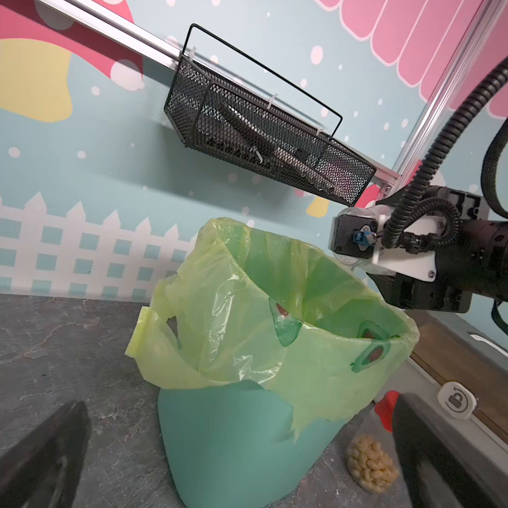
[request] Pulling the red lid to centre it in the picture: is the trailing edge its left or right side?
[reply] right
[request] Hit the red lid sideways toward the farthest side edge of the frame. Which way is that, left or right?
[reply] left
